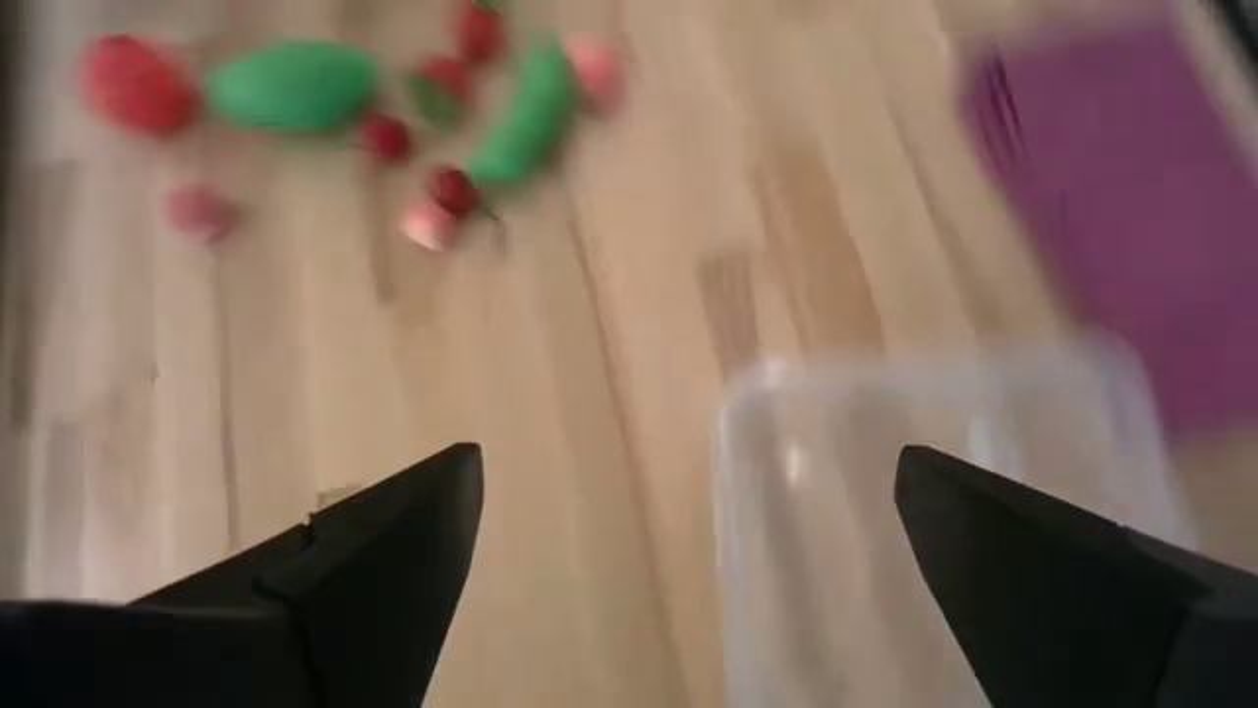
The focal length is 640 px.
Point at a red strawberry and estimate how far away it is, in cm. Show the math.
Location: (142, 95)
Opposite edges: (122, 126), (157, 49)
Apparent size = sqrt((157 - 122)^2 + (126 - 49)^2) = 85 px
Actual size ≈ 4.9 cm
Depth = focal length * actual size / apparent size = 640 * 4.9 / 85 = 36.9 cm
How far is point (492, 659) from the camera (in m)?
0.297
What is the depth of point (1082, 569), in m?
0.068
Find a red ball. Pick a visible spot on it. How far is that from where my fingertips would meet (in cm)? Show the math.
Where the fingertips would meet: pixel (693, 472), depth ≈ 11.0 cm
Red ball: pixel (453, 189), depth ≈ 33.8 cm
Forward = object depth - fingertip depth = 33.8 - 11.0 = 22.8 cm
Right of the fingertips ≈ -10.7 cm
Down from the fingertips ≈ -11.0 cm
Total distance = sqrt(forward^2 + right^2 + down^2) = sqrt(22.8^2 + (-10.7)^2 + (-11.0)^2) = 27.5 cm
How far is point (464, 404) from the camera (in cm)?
32.2
